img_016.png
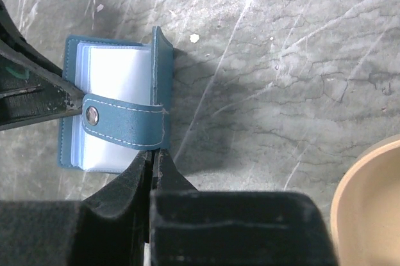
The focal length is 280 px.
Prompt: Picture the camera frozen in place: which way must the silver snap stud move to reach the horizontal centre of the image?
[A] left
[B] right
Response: [B] right

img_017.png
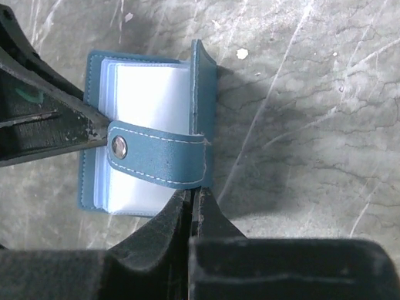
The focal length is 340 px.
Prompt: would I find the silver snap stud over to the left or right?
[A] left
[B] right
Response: [A] left

